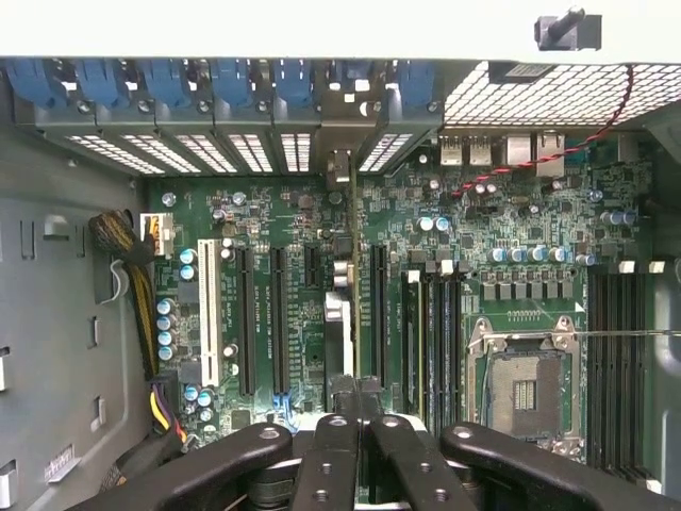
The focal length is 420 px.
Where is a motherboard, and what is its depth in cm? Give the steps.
Position in the image: (466, 284)
Endpoints: (157, 297), (589, 302)
Span in the image = √((589 - 157)² + (302 - 297)²) = 432 px
Actual span ≈ 27.5 cm
Depth = focal length × actual span / span in the image = 420 × 27.5 / 432 = 26.7 cm
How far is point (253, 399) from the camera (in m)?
0.257
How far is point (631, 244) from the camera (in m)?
0.273
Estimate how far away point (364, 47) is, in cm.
10.8
